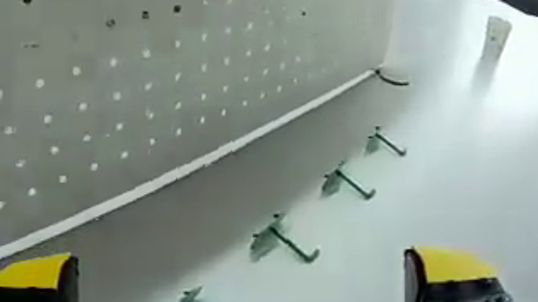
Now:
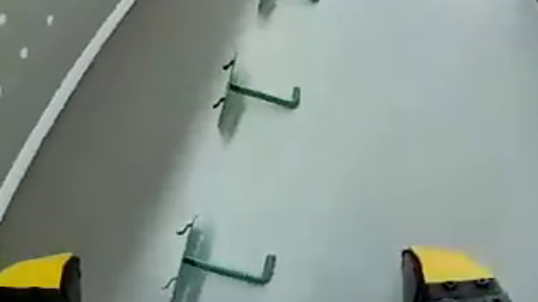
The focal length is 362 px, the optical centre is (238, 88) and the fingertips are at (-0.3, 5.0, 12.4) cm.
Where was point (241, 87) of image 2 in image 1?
[279, 233]
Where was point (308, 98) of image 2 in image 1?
[324, 260]
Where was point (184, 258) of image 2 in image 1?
out of view
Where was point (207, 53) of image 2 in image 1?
[267, 203]
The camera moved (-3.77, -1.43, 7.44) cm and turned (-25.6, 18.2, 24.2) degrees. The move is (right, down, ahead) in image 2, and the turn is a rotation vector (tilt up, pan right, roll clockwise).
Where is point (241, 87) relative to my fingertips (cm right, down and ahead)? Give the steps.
In image 1: (279, 233)
Lens distortion: too large to triangulate
Depth by eye ≈ 20.4 cm
Right of the camera = (x - centre x) × depth / focal length = (241 - 238) × 20.4 / 362 = 0.2 cm
Down from the camera = (y - centre y) × depth / focal length = (87 - 88) × 20.4 / 362 = -0.1 cm
Offset = (right, down, depth) - fingertips = (0.2, -0.1, 20.4) - (-0.3, 5.0, 12.4) = (0.5, -5.1, 8.0) cm
If I closed now, would that point be between the fingertips? no
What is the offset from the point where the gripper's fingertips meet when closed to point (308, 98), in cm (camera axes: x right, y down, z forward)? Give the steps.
In image 1: (324, 260)
Lens distortion: too large to triangulate
Depth by eye ≈ 20.5 cm
Right of the camera = (x - centre x) × depth / focal length = (308 - 238) × 20.5 / 362 = 4.0 cm
Down from the camera = (y - centre y) × depth / focal length = (98 - 88) × 20.5 / 362 = 0.6 cm
Offset = (right, down, depth) - fingertips = (4.0, 0.6, 20.5) - (-0.3, 5.0, 12.4) = (4.3, -4.4, 8.1) cm
If I closed now, would that point be between the fingertips? no
